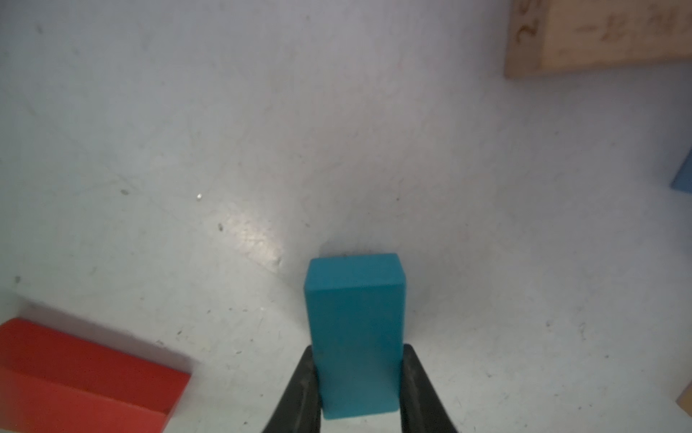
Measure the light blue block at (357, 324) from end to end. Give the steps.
Real span ≈ 5.7 cm
Edge pixels: (352, 256), (364, 414)
Apparent span = √((364 - 352)² + (414 - 256)²) = 158 px
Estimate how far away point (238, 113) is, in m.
0.064
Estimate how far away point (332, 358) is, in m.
0.078
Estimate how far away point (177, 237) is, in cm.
7.5
